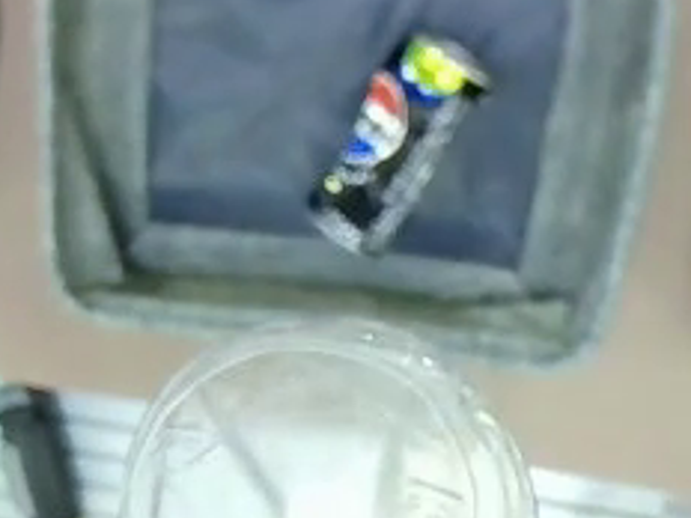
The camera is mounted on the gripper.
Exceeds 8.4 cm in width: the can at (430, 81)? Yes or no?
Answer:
No
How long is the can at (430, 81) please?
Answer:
Around 11.8 cm
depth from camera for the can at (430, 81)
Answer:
Around 50.7 cm
